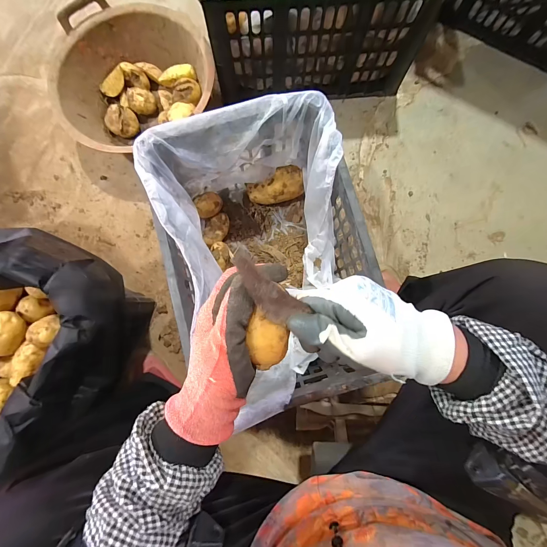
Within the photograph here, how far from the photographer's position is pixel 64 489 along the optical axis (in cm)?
27.7

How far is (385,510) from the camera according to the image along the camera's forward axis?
0.29 metres

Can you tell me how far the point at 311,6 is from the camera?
55.1cm

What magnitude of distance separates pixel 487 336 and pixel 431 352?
0.05m

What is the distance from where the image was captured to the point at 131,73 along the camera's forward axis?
73.7cm

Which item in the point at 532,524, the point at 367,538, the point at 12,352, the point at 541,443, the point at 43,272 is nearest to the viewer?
the point at 541,443

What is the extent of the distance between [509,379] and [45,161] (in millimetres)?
1065

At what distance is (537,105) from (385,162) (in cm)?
47.3

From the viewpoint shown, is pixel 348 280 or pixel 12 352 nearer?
pixel 348 280

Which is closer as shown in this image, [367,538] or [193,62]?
[367,538]

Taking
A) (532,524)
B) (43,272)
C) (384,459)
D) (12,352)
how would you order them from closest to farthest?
(384,459) → (43,272) → (12,352) → (532,524)

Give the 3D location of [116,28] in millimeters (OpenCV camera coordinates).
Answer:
(-390, -609, 698)

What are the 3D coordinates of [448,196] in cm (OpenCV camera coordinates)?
(47.0, -20.8, 75.4)

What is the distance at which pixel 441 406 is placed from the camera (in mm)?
250

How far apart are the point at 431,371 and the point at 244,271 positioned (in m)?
0.17

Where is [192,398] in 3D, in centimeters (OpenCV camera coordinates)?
(-6.5, 10.1, 22.5)

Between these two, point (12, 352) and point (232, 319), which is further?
point (12, 352)

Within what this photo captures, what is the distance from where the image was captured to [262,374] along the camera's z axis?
54.3 centimetres

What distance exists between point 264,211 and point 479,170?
1.937 ft

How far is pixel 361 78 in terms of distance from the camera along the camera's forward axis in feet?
2.42

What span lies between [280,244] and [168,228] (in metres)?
0.33

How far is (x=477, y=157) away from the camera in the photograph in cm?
76.0

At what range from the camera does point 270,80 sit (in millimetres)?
729
